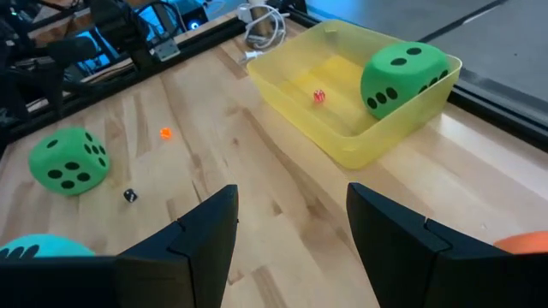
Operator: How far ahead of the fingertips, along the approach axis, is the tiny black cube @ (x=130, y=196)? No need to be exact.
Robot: Approximately 26 centimetres.
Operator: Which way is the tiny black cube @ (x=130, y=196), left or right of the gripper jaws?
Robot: Left.
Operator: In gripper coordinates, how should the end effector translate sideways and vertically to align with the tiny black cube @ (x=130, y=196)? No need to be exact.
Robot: 22 centimetres to the left and 14 centimetres down.
